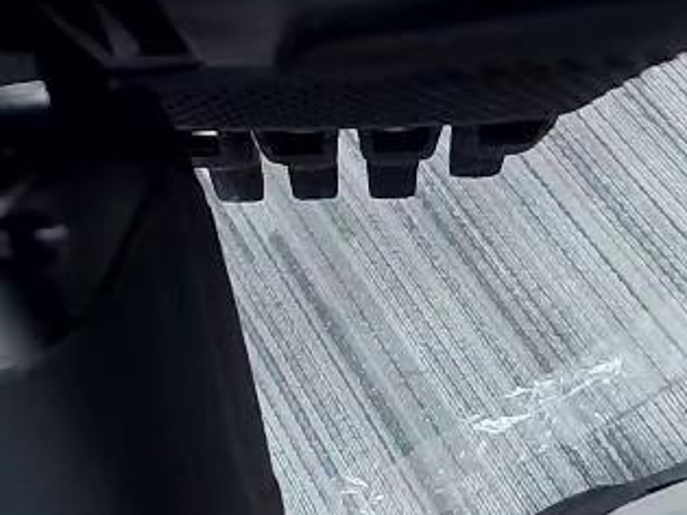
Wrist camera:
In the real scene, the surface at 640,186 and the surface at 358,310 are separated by 284mm, point to point.
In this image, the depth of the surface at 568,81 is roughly 69mm.
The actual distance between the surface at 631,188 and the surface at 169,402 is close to 626mm.
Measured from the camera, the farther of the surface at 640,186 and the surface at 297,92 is the surface at 640,186.
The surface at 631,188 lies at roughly 615mm from the camera.
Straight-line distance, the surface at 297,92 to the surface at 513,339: 566mm.
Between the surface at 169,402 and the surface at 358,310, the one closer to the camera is the surface at 169,402.
